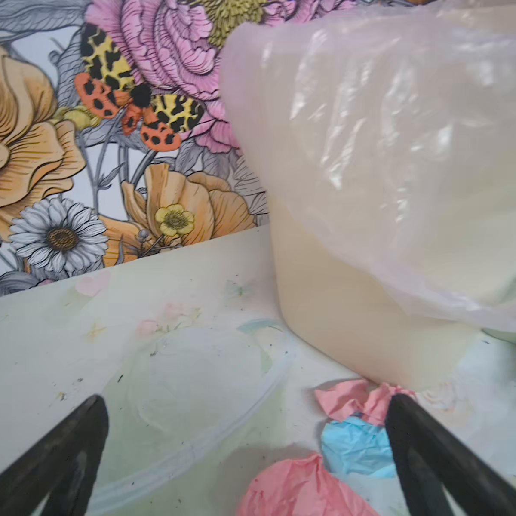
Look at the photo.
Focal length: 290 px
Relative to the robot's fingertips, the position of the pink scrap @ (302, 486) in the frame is lower.
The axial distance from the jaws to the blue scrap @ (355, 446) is 83 millimeters.
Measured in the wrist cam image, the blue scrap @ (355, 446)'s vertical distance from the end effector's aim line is 157 millimeters down.
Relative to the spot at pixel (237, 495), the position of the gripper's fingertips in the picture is higher.
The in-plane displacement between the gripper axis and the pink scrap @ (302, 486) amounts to 39 millimeters right and 148 millimeters down.
